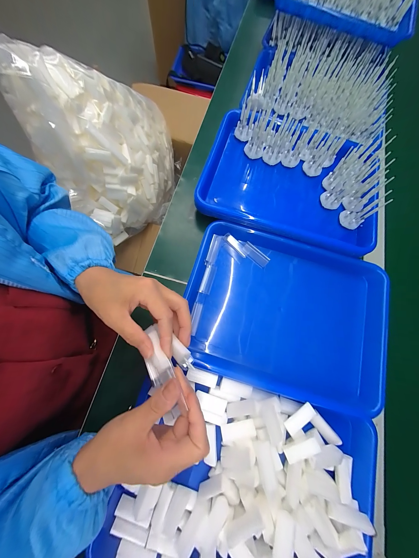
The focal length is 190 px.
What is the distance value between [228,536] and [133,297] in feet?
0.951

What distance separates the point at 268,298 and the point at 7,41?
1.816ft

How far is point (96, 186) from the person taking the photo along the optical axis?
0.443 metres

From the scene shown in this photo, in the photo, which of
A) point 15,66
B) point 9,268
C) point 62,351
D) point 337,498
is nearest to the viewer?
point 9,268

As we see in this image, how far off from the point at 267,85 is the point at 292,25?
20.0cm

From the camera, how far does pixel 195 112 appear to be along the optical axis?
73.7 cm

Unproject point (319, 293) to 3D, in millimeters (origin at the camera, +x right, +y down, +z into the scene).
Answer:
(204, 26, 358)

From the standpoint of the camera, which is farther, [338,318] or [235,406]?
[338,318]

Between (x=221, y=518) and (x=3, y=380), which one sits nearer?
(x=3, y=380)

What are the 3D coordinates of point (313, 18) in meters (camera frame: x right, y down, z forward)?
(0.248, -0.624, 0.461)

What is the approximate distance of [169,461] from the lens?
0.569ft

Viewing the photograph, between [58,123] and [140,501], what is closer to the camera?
[140,501]

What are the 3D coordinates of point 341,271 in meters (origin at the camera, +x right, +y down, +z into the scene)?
(0.239, -0.014, 0.351)

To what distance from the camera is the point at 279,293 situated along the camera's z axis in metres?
0.358

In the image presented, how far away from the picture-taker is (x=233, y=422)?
0.872ft

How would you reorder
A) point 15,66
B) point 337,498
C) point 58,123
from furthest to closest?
1. point 58,123
2. point 15,66
3. point 337,498

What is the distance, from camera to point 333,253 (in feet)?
1.130

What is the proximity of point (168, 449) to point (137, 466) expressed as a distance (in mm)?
27

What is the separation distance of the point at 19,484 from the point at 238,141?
59.5 centimetres

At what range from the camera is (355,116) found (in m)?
0.428

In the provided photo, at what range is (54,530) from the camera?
16.3cm

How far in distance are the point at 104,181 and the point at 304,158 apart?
43.7 cm

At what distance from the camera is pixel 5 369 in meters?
0.174
